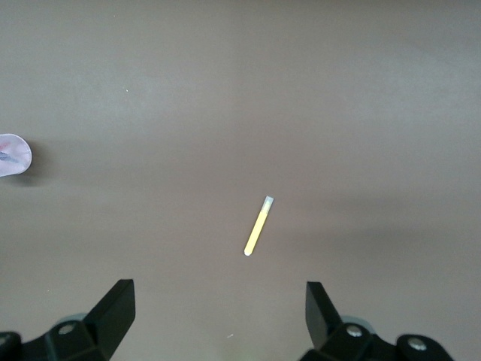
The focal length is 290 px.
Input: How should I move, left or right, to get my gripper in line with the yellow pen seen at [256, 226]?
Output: Right, judging by the image.
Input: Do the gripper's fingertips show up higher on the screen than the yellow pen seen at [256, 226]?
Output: No.
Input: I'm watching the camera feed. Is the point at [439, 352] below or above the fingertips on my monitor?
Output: The point at [439, 352] appears below the fingertips in the image.
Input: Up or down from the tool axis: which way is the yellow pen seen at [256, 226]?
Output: To aim directly at the yellow pen seen at [256, 226], the end effector must shift, in its own frame, down.
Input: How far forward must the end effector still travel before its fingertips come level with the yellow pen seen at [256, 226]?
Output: The yellow pen seen at [256, 226] is 43.7 cm ahead.
